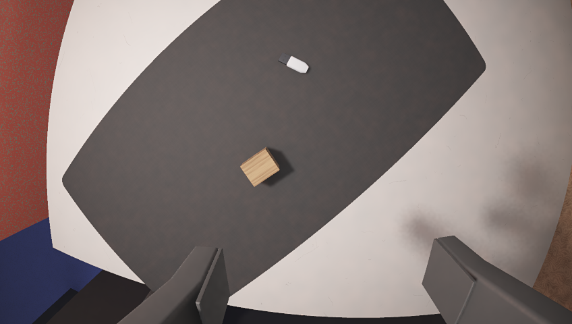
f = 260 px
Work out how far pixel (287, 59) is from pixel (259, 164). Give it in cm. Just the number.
13.1
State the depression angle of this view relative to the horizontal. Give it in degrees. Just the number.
82
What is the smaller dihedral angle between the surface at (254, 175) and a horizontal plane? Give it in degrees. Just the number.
0
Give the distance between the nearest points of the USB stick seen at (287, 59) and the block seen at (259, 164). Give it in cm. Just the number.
10.1
